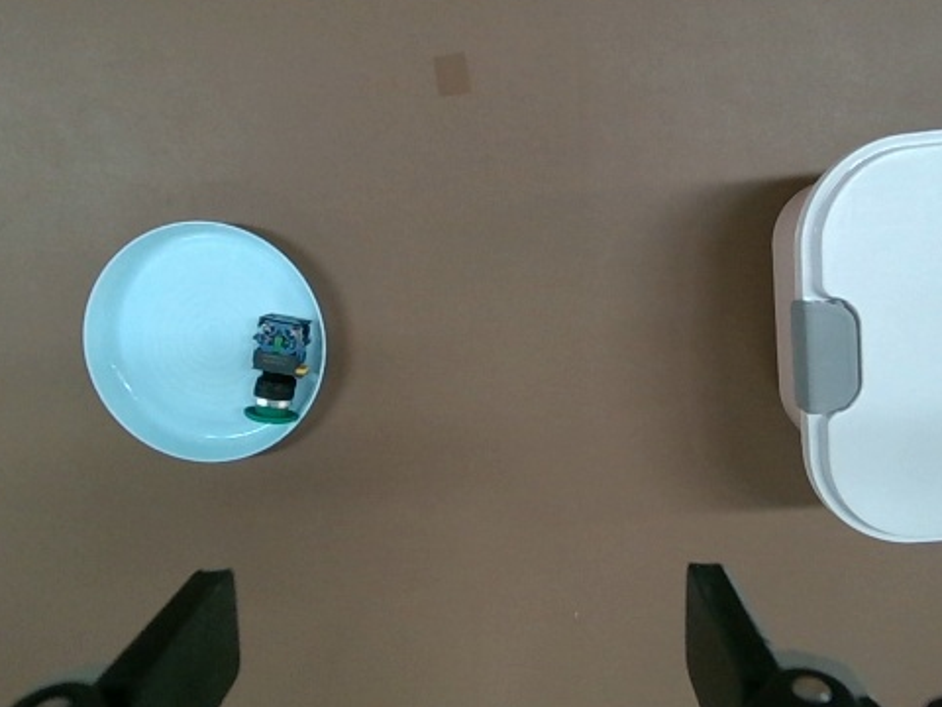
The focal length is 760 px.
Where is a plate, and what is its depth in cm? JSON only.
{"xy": [163, 313], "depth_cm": 58.9}
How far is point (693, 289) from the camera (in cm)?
57.9
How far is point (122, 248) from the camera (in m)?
0.57
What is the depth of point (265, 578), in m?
0.61
